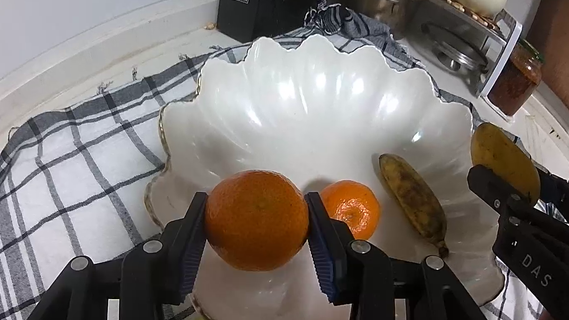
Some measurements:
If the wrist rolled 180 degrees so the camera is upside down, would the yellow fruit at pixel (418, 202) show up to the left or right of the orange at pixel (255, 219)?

Left

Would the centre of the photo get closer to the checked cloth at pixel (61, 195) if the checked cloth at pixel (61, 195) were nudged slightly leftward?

No

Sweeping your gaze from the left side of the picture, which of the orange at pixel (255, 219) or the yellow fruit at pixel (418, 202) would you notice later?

The yellow fruit

